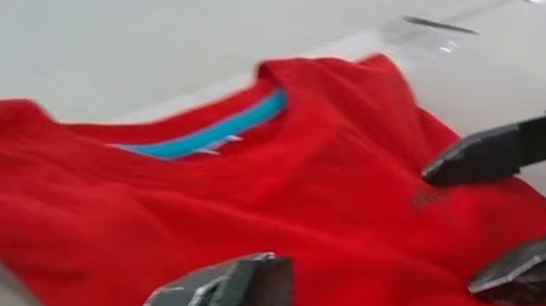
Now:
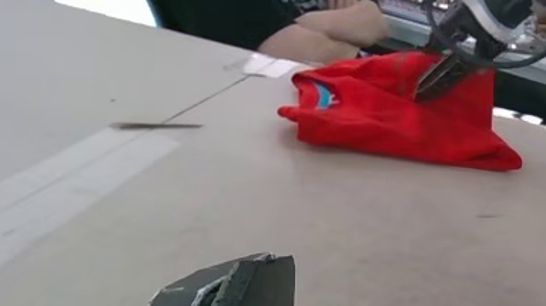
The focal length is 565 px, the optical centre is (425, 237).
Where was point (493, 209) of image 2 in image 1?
out of view
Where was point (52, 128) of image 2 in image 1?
[357, 12]
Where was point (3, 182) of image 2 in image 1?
[327, 47]
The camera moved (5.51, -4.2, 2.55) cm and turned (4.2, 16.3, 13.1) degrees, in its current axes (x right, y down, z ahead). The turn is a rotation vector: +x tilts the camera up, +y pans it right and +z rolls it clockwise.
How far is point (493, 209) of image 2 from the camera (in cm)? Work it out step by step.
Match in image 1: out of view, so can't triangulate
Estimated depth ≈ 44.7 cm
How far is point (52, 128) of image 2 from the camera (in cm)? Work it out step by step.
Match in image 1: (357, 12)
Lens distortion: too large to triangulate
Estimated depth ≈ 42.1 cm
